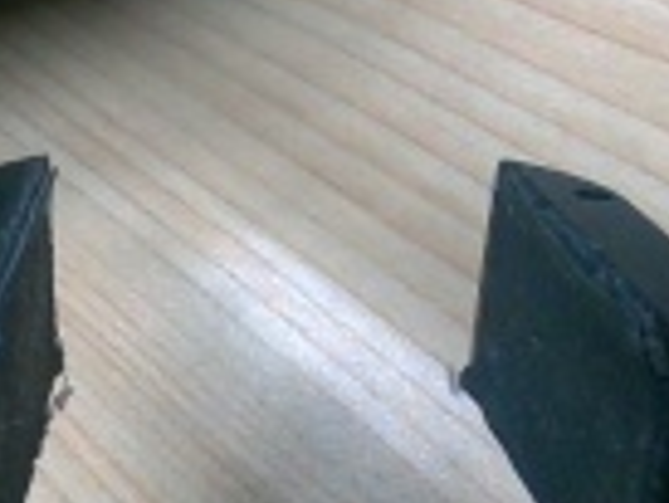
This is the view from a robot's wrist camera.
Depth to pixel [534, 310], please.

Estimated at 9.4 cm.

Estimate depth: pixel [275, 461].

Close to 13.4 cm.

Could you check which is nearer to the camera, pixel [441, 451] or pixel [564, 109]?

Pretty sure it's pixel [441, 451].

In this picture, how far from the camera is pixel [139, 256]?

I'd estimate 15.0 cm.

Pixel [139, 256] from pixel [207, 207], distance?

Looks like 1.2 cm.

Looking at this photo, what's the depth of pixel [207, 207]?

Maybe 15.4 cm.

